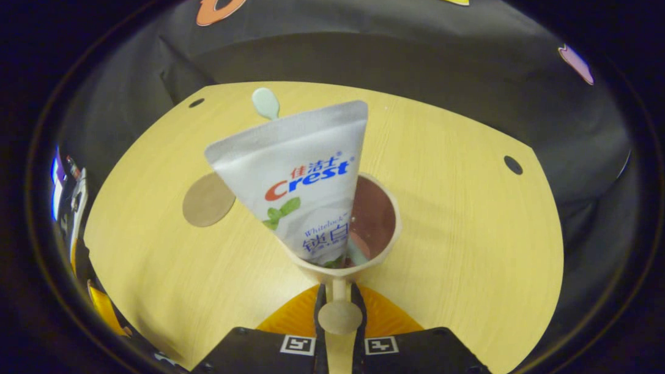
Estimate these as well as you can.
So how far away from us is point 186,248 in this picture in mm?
Approximately 194 millimetres.
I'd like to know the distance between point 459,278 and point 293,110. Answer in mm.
Approximately 420 millimetres.
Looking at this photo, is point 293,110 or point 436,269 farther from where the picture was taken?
Point 293,110.
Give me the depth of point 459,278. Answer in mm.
Approximately 167 millimetres.
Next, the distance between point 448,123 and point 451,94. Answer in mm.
Approximately 84 millimetres.
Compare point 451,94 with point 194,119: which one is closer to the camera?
Point 451,94.
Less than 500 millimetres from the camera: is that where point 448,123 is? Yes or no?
Yes.
